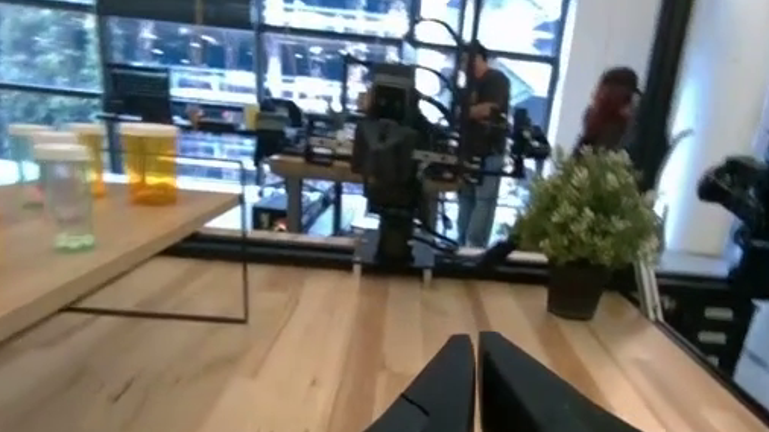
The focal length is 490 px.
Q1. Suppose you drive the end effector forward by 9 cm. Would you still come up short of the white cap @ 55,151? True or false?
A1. True.

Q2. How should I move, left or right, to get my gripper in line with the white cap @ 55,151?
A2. Left.

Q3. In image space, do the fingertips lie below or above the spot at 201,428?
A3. Above.

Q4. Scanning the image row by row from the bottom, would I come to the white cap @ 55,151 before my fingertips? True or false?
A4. False.

